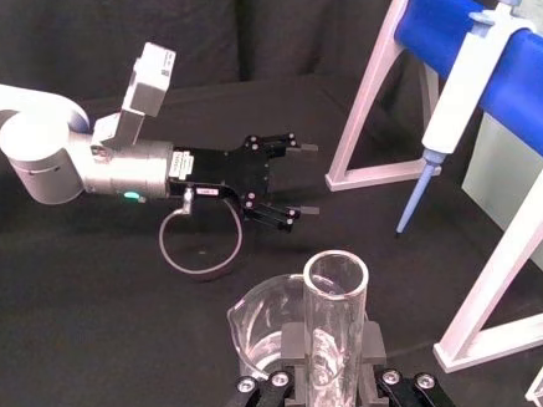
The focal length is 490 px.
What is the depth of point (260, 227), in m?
0.595
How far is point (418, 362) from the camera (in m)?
0.460
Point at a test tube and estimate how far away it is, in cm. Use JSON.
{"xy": [334, 274], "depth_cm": 13.7}
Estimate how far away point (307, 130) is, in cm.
78.7
